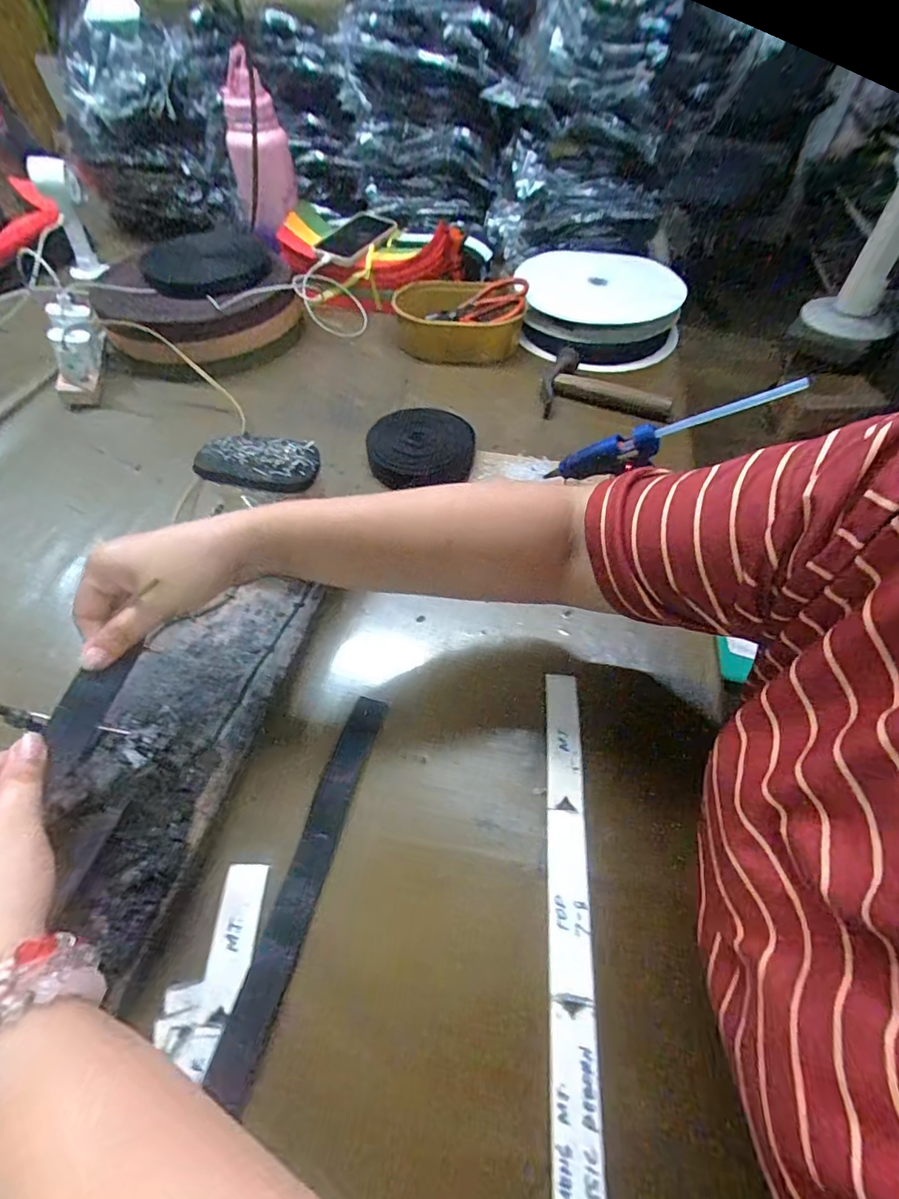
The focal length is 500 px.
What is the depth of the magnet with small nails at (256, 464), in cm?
41.8
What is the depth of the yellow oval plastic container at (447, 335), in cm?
74.9
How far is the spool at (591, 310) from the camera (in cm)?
81.0
